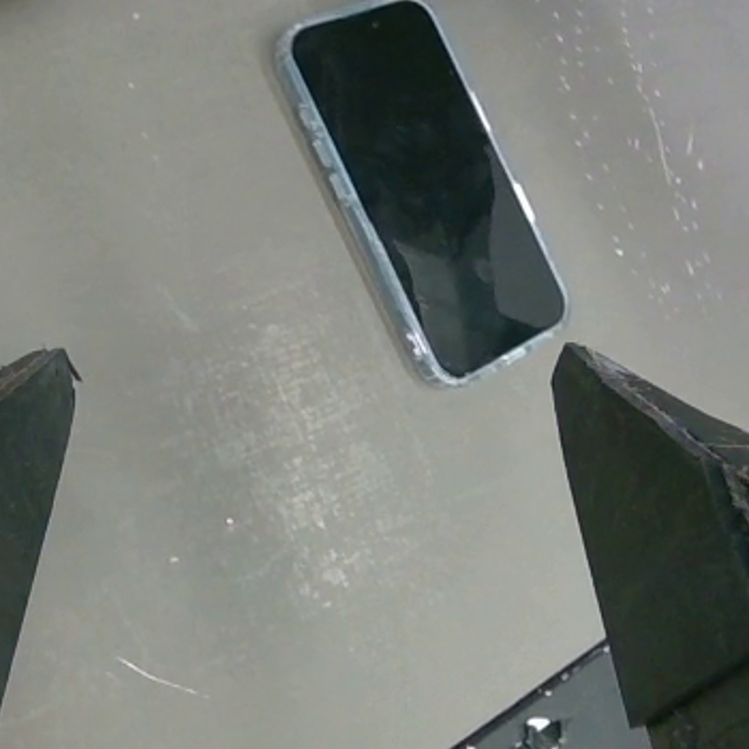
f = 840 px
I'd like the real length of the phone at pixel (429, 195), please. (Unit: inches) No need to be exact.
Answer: Approximately 6 inches
